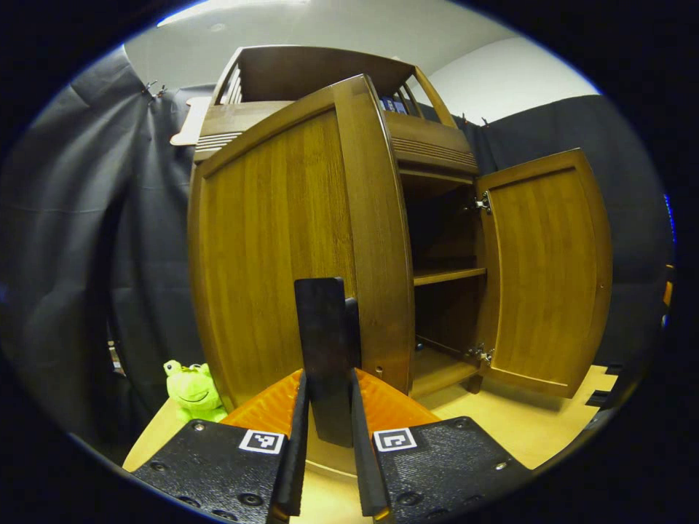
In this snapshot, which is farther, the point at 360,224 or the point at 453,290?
the point at 453,290

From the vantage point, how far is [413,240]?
0.69 metres

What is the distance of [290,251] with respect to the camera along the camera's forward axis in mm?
175

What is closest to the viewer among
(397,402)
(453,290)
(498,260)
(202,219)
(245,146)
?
(397,402)

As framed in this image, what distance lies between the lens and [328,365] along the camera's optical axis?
0.11 m

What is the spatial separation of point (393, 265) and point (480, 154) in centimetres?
128.6

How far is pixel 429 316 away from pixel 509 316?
31.9cm

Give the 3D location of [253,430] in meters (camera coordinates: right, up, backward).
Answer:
(-0.033, -0.070, -0.058)

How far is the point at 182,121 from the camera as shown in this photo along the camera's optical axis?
53.9 centimetres

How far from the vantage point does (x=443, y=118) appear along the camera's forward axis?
463 mm

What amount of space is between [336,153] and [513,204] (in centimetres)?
37.5

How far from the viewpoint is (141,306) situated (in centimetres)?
47.6

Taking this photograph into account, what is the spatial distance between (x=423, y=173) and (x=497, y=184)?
6.24 inches

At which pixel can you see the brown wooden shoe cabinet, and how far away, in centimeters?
[422, 145], 38.2 centimeters

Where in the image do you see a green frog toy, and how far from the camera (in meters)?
(193, 389), 0.300 meters

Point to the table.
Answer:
(517,429)

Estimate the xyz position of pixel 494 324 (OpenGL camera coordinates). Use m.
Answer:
(0.320, -0.152, -0.420)

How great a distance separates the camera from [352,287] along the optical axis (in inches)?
5.81

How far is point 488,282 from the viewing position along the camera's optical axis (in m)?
0.44

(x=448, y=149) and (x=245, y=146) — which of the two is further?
(x=448, y=149)
